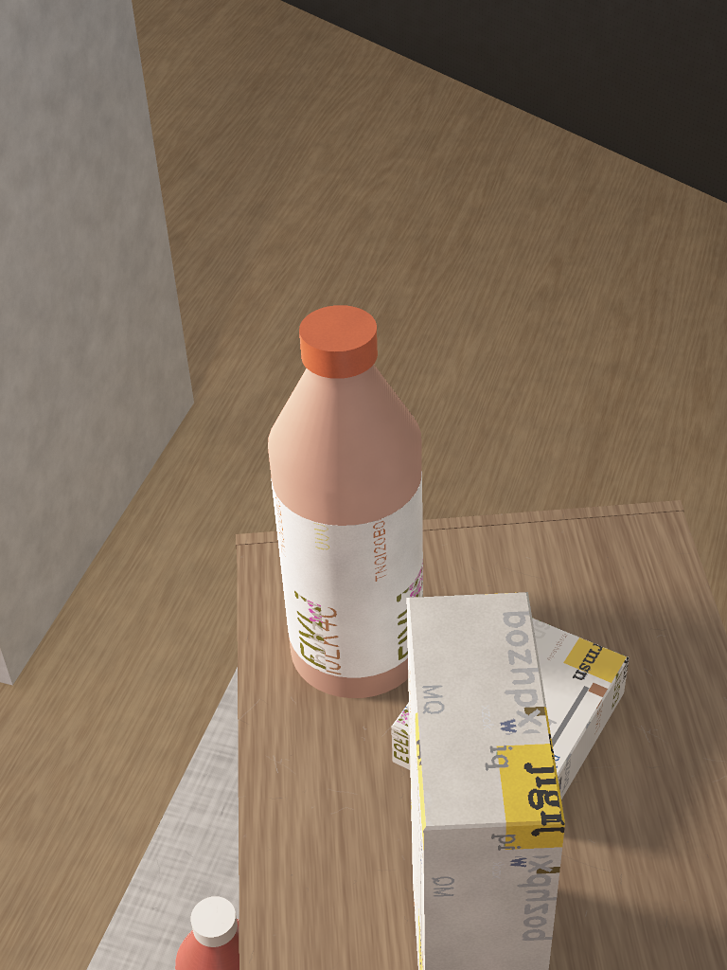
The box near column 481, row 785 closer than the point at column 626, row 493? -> yep
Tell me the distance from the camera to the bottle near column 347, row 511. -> 552 millimeters
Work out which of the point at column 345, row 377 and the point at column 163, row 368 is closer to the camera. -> the point at column 345, row 377
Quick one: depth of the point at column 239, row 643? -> 661 millimeters
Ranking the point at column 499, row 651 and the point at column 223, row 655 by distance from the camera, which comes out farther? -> the point at column 223, row 655
